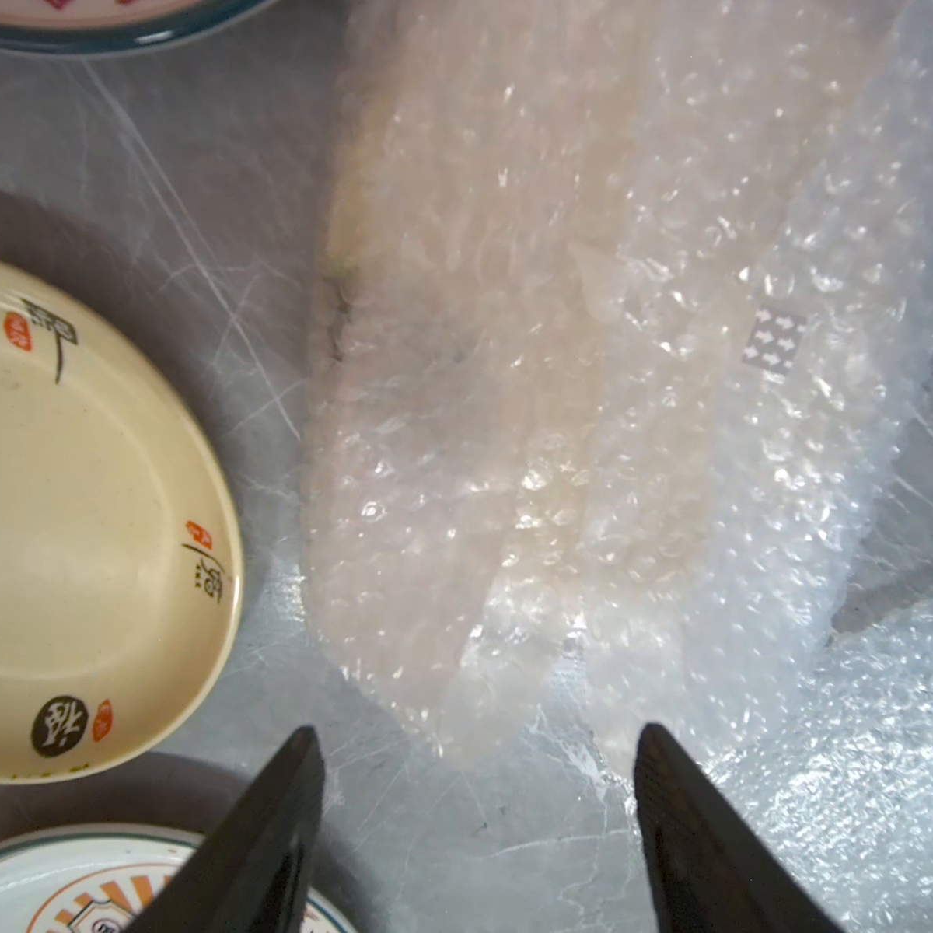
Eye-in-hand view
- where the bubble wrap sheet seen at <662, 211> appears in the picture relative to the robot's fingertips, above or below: above
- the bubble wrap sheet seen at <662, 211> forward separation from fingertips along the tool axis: 0.096 m
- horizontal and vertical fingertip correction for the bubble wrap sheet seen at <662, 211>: right by 0.050 m, up by 0.080 m
